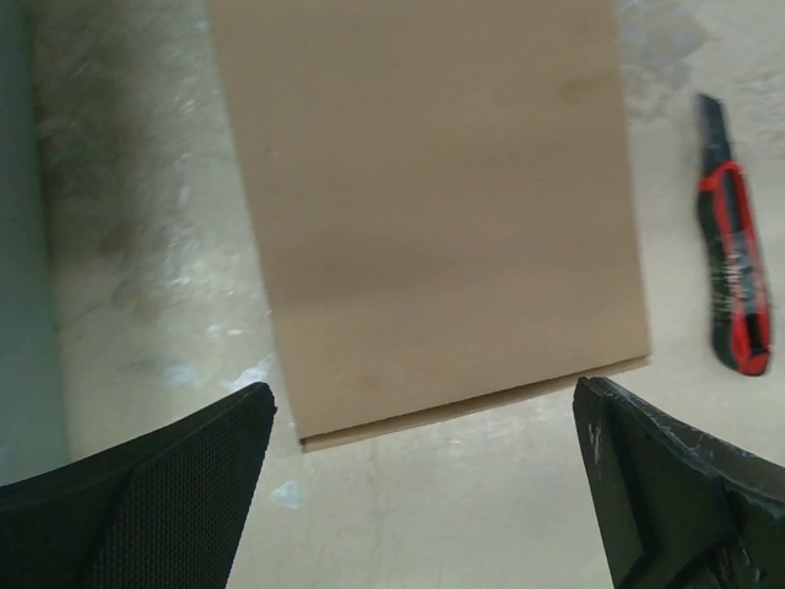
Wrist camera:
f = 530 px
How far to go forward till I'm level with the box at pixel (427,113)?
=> Approx. 13.4 centimeters.
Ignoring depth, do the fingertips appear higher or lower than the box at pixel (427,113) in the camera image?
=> Lower.
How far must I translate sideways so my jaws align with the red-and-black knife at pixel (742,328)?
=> 19.3 centimeters to the right.
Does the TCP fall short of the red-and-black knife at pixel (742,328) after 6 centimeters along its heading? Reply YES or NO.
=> YES.
